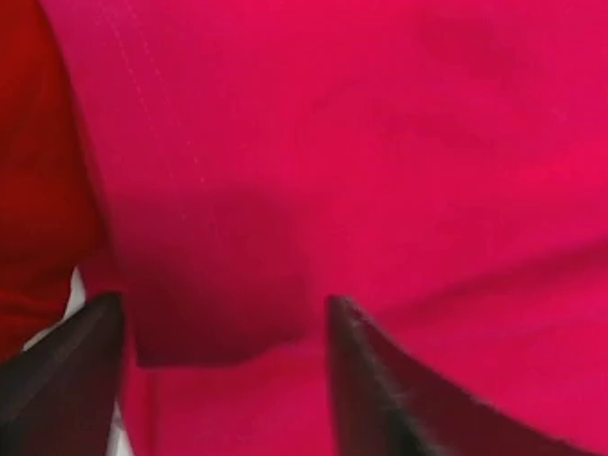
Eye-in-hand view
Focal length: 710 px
Depth-wise, how much farther is the spot at 507,391 than the spot at 67,252?
About 9.0 cm

In this picture, how far from the camera is the spot at 125,2?
About 15.7 cm

From where this photo was taken, how far away is the spot at 351,55?
About 18.1 cm

how far is it the spot at 402,433 to the spot at 507,391
About 16.2 cm

